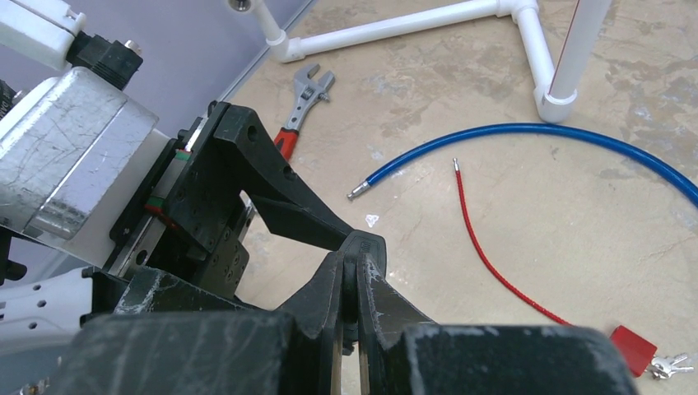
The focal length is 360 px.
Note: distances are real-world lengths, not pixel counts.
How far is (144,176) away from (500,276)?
352mm

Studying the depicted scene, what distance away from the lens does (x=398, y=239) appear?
43.2cm

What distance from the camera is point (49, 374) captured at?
1.560 feet

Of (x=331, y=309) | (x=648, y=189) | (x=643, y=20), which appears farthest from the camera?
(x=643, y=20)

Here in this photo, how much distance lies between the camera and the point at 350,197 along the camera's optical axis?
46.4cm

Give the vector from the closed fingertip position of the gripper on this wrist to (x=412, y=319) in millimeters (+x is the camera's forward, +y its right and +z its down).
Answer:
(-68, 15, 0)

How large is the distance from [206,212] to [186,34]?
20.51 inches

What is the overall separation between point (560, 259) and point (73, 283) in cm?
47.9

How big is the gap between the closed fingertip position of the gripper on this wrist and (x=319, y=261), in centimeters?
30.6

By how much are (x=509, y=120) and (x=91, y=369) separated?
492 mm

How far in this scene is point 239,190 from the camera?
19.2 centimetres

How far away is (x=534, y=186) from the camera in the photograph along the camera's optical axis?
413mm

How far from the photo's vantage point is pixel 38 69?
1.464 feet

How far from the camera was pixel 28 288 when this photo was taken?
318 millimetres

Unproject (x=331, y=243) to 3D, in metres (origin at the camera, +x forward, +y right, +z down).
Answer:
(0.218, -0.015, 0.025)

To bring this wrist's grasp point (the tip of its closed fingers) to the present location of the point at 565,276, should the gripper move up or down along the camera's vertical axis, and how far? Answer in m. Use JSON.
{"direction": "down", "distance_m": 0.051}

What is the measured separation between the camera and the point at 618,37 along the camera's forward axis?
0.460 meters

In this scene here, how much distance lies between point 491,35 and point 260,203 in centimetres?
46.7

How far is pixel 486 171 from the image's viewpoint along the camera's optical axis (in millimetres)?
436

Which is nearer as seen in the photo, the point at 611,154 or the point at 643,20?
the point at 611,154

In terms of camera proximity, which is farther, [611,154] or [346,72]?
[346,72]

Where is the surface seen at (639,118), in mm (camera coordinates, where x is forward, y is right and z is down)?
(412, 331, -97)

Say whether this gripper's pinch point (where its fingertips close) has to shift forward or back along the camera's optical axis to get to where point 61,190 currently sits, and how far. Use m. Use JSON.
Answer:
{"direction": "back", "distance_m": 0.064}

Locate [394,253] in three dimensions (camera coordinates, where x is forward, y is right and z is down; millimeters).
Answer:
(426, 46, 60)

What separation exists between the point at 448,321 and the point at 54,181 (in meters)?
0.369

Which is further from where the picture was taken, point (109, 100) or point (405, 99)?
point (405, 99)

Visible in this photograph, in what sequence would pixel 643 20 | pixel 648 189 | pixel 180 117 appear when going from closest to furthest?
pixel 648 189 → pixel 643 20 → pixel 180 117
